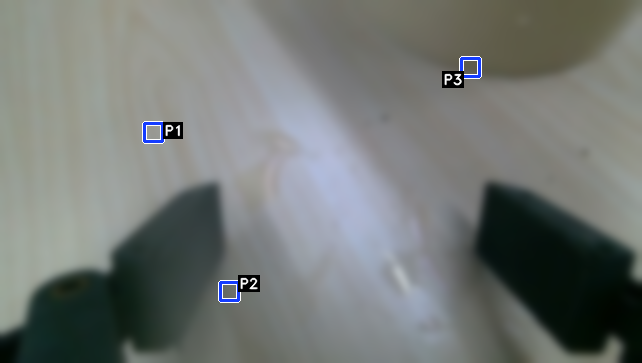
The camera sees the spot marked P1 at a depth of 0.13 m.
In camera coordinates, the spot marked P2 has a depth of 0.10 m.
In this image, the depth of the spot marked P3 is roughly 0.14 m.
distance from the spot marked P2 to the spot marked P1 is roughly 0.07 m
